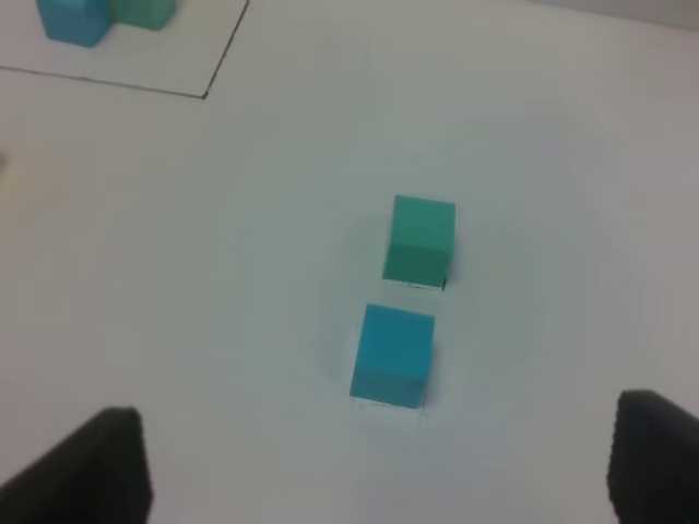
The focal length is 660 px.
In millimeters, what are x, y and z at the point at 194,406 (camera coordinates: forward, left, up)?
(369, 87, -79)

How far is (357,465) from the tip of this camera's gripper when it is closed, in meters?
0.250

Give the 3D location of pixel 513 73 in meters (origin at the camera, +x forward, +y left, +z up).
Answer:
(0.606, -0.147, 0.171)

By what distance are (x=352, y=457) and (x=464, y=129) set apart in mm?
301

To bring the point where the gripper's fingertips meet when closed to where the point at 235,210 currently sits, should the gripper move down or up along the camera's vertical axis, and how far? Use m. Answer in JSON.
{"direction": "up", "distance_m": 0.067}

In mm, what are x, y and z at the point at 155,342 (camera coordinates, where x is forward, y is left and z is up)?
(392, 115, -47)

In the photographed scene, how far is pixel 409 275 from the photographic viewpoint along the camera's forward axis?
0.435 meters

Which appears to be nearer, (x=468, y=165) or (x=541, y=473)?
(x=541, y=473)

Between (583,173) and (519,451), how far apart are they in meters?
0.253

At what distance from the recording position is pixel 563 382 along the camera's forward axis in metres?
0.406

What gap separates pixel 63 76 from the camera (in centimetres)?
53.5

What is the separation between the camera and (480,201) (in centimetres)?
49.7

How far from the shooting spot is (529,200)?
0.504 metres

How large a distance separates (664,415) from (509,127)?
0.481 m

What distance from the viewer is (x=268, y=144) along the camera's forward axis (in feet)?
1.681

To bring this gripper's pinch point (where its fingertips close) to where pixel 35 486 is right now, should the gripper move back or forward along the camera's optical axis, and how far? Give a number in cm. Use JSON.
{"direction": "back", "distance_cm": 3.1}

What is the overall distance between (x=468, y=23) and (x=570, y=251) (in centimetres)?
28.7

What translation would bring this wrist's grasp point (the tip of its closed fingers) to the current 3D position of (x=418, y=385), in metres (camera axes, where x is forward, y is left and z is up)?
(0.240, -0.034, -0.037)

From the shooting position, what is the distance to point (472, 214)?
19.21 inches

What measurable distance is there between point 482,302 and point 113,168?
27.6cm

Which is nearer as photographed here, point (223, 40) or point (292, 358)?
point (292, 358)

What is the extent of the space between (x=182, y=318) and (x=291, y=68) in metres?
0.269

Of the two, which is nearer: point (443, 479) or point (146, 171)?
point (443, 479)

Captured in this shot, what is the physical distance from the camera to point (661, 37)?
0.672 m

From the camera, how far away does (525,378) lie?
1.326 ft
